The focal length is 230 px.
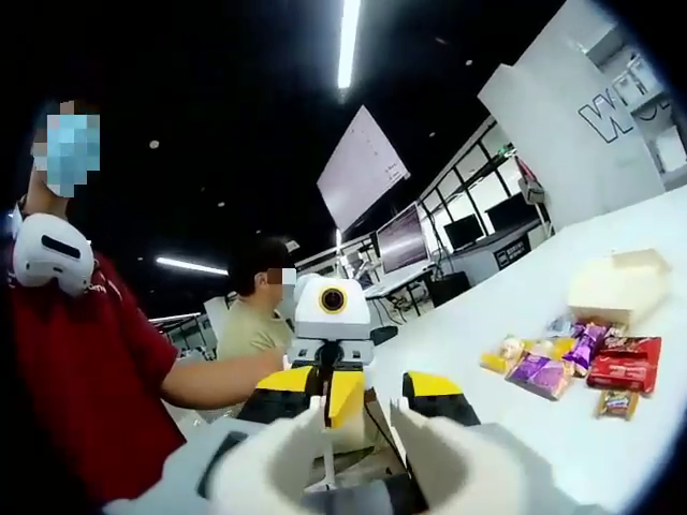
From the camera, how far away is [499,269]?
1939mm

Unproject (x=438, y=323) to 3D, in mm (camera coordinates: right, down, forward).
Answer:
(206, 138, 539)

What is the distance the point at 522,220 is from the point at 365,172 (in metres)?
2.837

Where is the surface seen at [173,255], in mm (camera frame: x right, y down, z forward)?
(-3530, -258, 3292)

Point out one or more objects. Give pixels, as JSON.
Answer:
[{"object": "cream container", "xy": [620, 288]}, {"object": "red packet", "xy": [625, 370]}, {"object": "red shirt", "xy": [75, 376]}]

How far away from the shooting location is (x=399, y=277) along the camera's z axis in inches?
34.56

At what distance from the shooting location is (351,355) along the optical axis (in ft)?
0.601

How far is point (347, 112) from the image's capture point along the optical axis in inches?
84.98

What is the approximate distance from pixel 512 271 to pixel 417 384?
74.6 cm

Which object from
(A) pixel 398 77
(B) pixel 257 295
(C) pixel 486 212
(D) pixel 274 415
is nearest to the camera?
(D) pixel 274 415

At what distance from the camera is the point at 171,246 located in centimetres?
299.9

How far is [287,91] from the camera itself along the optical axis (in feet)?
5.186

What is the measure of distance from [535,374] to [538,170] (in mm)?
2794

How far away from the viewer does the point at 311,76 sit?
4.941ft

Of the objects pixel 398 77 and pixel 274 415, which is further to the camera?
pixel 398 77

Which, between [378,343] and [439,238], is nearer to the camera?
[378,343]

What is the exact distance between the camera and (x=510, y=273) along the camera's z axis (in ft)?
2.119

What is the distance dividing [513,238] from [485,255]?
39.4 centimetres
